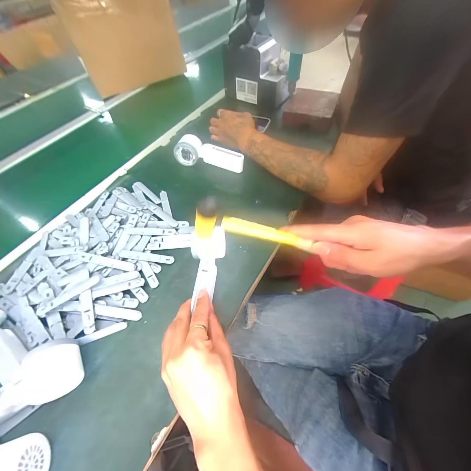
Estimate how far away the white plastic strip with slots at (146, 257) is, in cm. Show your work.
Edge pixels: (119, 253), (174, 260)
Physical size ≈ 9.9 cm
Size in pixels = √((174 − 119)² + (260 − 253)²) = 55 px
Focal length ≈ 220 px
Depth = focal length × physical size / size in pixels = 220 × 9.9 / 55 = 39.6 cm
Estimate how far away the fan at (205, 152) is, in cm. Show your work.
Edge pixels: (173, 148), (244, 157)
Physical size ≈ 16.9 cm
Size in pixels = √((244 − 173)² + (157 − 148)²) = 72 px
Depth = focal length × physical size / size in pixels = 220 × 16.9 / 72 = 51.6 cm
